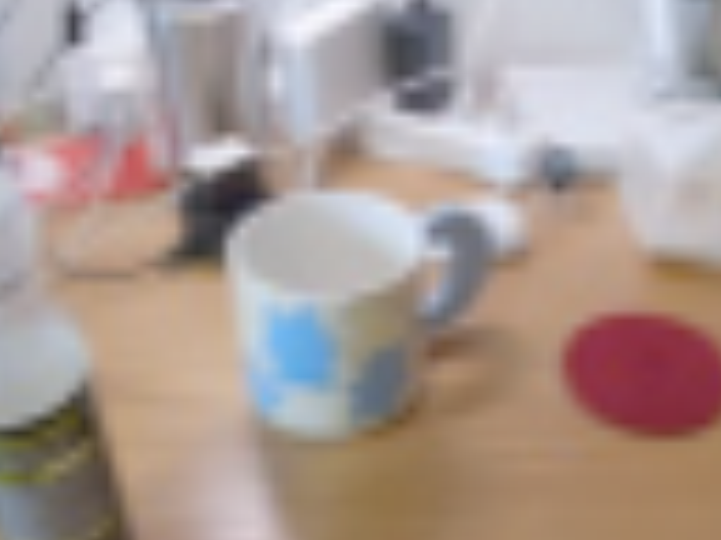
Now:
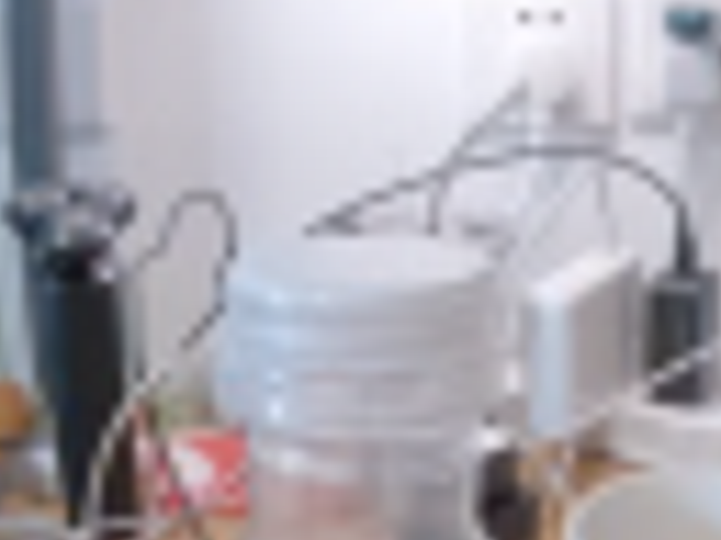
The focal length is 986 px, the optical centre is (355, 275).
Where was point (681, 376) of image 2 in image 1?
[416, 94]
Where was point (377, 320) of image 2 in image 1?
out of view
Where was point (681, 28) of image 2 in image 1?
out of view
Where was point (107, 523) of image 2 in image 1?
out of view
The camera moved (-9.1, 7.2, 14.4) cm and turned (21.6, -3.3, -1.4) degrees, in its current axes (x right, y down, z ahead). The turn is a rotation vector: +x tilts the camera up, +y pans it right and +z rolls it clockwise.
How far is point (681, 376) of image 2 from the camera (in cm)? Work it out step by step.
Match in image 1: (416, 94)
Lens distortion: too large to triangulate
Depth by eye ≈ 48.1 cm
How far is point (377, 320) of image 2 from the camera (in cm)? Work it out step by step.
Match in image 1: out of view, so can't triangulate
Depth by eye ≈ 9.2 cm
